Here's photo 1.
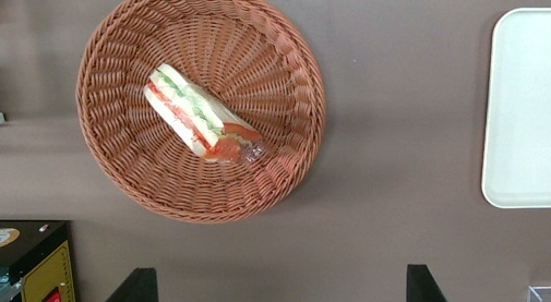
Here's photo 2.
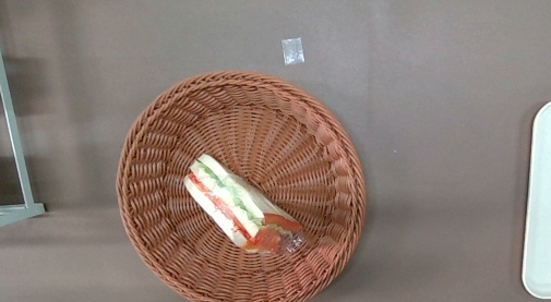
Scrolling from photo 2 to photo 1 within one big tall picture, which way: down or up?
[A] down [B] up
A

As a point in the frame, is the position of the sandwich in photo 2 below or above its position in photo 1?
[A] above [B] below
B

